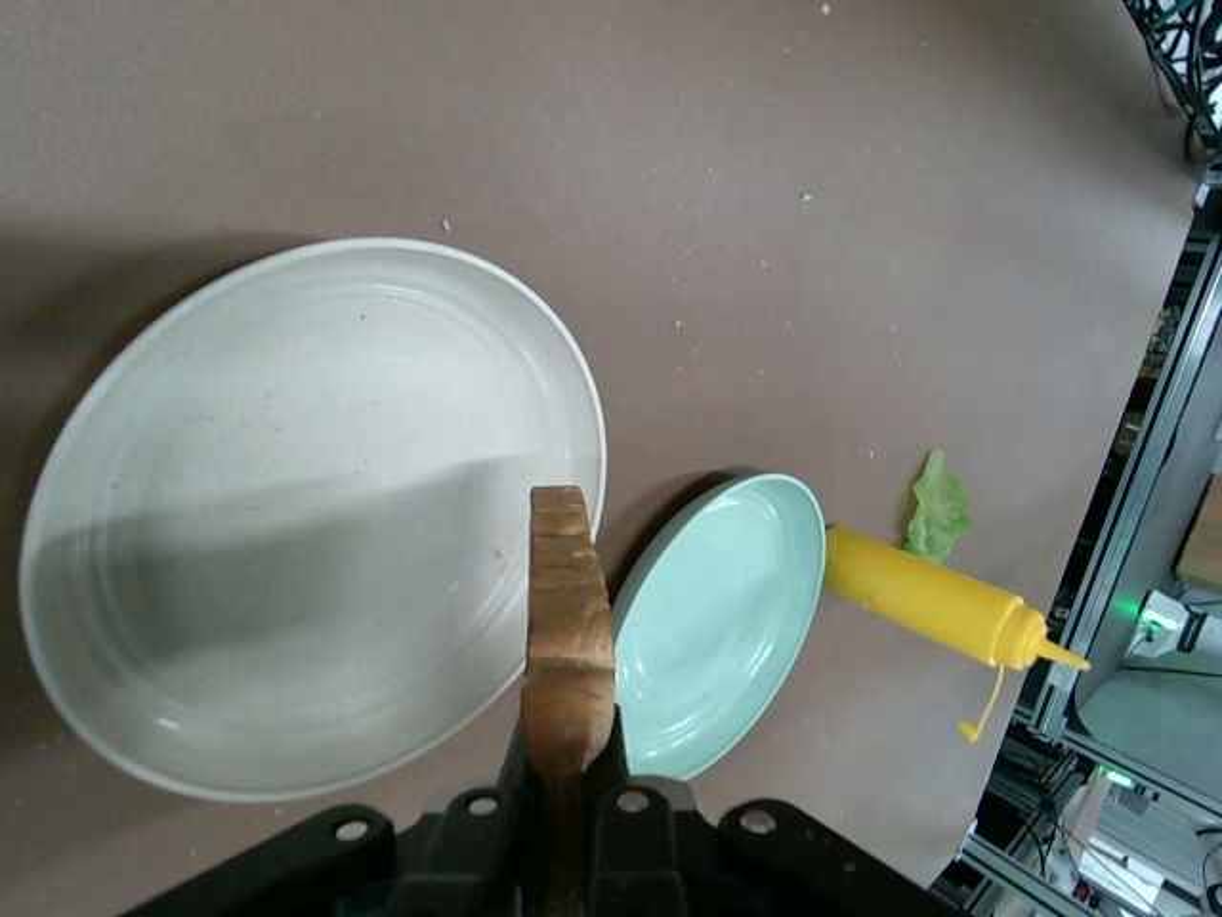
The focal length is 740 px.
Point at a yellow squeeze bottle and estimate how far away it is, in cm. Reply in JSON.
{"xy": [936, 598], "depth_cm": 48.4}
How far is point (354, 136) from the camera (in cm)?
23.1
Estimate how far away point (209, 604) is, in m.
0.24
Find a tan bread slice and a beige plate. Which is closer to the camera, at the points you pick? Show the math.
Tan bread slice: pixel (569, 612), depth ≈ 14.9 cm
Beige plate: pixel (289, 518), depth ≈ 24.3 cm
Compare the depths: 14.9 < 24.3
Closer to the camera: tan bread slice
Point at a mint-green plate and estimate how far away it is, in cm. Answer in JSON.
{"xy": [718, 619], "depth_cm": 47.1}
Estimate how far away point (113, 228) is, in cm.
19.6
